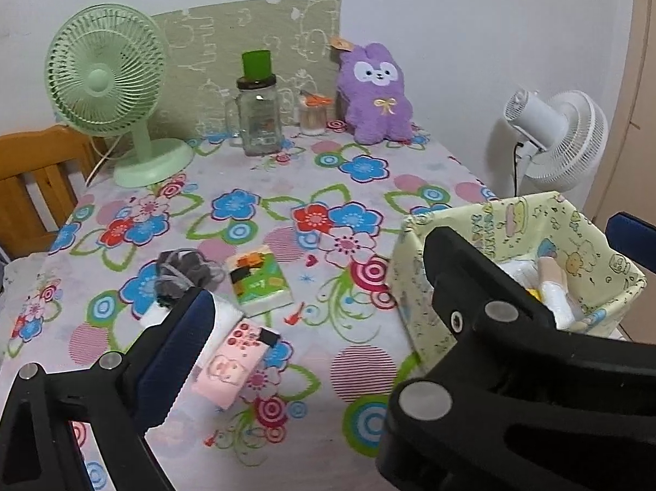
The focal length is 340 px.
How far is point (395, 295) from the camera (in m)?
0.314
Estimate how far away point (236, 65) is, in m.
0.635
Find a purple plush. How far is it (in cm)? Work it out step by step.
Location: (369, 79)
Opposite edges: (347, 101), (404, 87)
Apparent size = √((404 − 347)² + (101 − 87)²) = 59 px
Actual size ≈ 11.8 cm
Distance = focal length × actual size ÷ apparent size = 340 × 11.8 ÷ 59 = 68.0 cm
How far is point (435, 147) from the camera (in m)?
0.639
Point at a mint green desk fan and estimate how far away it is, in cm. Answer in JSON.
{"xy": [108, 54], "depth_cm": 35.6}
